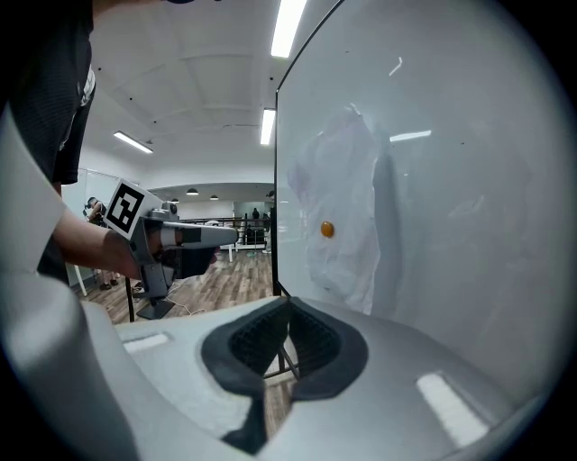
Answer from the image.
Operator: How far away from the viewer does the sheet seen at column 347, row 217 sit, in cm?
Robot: 21.2
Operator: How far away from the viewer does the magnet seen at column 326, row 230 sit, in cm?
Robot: 26.0
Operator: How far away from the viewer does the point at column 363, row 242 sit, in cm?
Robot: 18.4
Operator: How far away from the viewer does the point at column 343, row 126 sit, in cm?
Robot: 18.4
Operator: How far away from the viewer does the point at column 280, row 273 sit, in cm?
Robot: 53.9
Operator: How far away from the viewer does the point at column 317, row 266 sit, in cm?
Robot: 30.0
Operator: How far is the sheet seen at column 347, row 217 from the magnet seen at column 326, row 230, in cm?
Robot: 5.6
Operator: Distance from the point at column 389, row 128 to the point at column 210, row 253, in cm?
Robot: 32.0
